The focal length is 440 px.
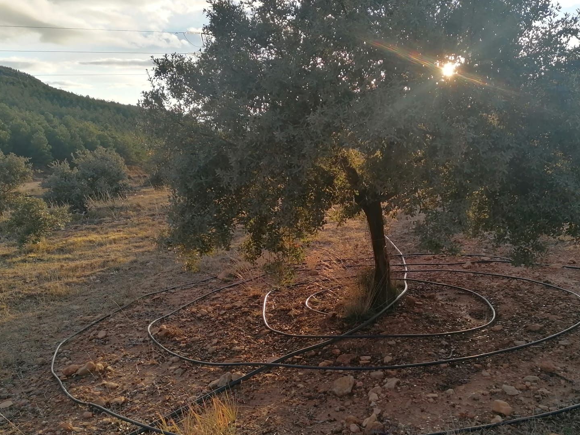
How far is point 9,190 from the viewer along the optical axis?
61.9ft

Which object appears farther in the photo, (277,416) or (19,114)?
(19,114)

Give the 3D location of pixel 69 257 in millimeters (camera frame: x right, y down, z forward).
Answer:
(-5738, 1045, 12131)

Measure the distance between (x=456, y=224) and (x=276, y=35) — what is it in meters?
2.80

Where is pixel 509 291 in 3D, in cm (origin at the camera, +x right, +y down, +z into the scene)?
(377, 127, 720)

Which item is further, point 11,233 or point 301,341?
point 11,233

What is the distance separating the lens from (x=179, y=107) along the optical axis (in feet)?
17.5

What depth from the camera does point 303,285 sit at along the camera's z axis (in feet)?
27.5

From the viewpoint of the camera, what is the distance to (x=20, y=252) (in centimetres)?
1304

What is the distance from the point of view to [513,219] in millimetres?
4880

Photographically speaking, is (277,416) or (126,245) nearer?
(277,416)

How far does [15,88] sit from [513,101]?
78.1 m

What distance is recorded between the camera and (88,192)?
847 inches

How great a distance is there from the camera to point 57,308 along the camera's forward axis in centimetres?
846

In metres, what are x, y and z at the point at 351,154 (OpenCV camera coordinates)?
(0.76, -0.78, 5.31)

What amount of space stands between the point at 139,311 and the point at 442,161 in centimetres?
603

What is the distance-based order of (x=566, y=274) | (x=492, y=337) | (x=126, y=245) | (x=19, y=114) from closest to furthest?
(x=492, y=337) → (x=566, y=274) → (x=126, y=245) → (x=19, y=114)

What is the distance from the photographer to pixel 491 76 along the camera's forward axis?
170 inches

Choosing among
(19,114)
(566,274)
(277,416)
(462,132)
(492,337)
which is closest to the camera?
(462,132)

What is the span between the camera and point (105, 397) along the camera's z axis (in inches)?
207

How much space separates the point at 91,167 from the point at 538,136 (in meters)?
22.2

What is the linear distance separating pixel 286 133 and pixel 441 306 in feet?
13.8

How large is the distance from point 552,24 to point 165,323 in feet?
22.2
